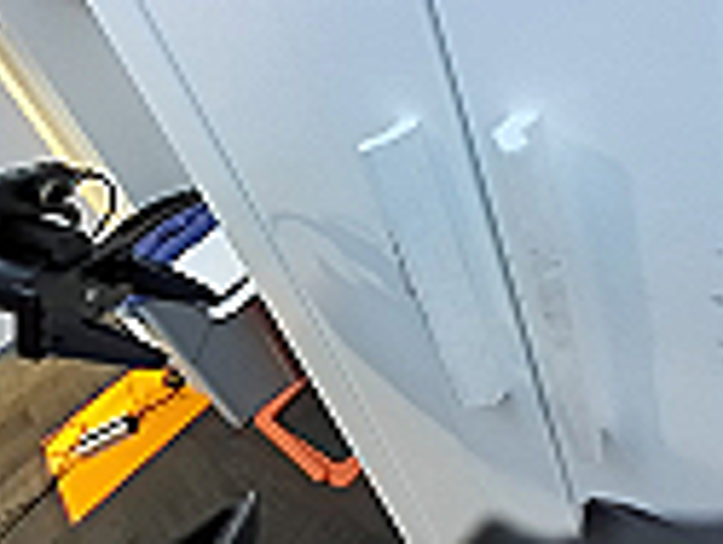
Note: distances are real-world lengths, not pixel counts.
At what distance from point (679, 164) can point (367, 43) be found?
15.3cm

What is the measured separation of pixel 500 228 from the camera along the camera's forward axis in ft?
0.883

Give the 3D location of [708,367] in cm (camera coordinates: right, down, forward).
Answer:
(15.6, 4.3, 23.5)

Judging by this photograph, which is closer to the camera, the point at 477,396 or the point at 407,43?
the point at 407,43

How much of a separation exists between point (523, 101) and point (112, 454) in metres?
1.956

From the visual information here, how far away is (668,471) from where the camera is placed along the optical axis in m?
0.294

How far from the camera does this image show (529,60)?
20.6 cm

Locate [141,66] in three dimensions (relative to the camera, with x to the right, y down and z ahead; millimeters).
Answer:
(-206, -192, 463)

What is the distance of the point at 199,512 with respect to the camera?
1.428 meters

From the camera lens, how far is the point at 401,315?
0.405 meters

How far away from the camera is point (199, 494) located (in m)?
1.481

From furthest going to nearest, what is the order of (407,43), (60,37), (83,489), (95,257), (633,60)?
(83,489), (60,37), (95,257), (407,43), (633,60)

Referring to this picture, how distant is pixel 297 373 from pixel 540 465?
1362 millimetres

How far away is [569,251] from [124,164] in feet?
5.465

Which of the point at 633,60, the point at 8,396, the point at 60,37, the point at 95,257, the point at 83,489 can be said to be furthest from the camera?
the point at 8,396

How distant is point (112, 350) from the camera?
310 mm

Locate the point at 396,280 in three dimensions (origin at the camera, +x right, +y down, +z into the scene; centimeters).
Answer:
(2.5, 0.7, 37.8)

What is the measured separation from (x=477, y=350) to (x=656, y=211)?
0.488 ft

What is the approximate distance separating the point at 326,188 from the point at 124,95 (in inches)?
58.16

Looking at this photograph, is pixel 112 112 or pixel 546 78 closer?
pixel 546 78

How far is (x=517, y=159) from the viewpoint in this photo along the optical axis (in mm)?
204

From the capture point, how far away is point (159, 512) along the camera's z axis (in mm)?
1480

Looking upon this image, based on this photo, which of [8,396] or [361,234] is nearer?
[361,234]
